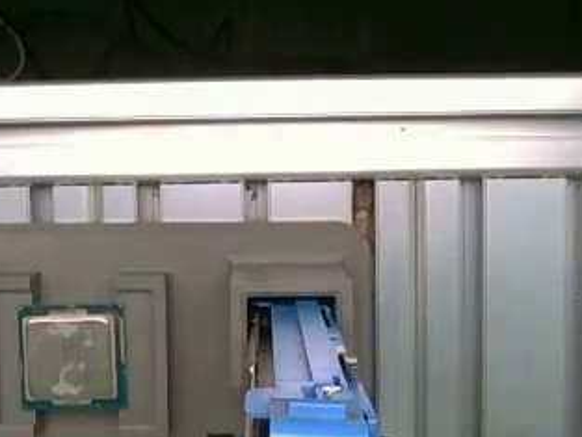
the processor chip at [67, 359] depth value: 10.1 inches
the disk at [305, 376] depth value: 6.4 inches
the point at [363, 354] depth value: 11.0 inches
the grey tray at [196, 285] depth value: 10.5 inches
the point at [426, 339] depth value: 11.2 inches
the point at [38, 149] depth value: 10.7 inches
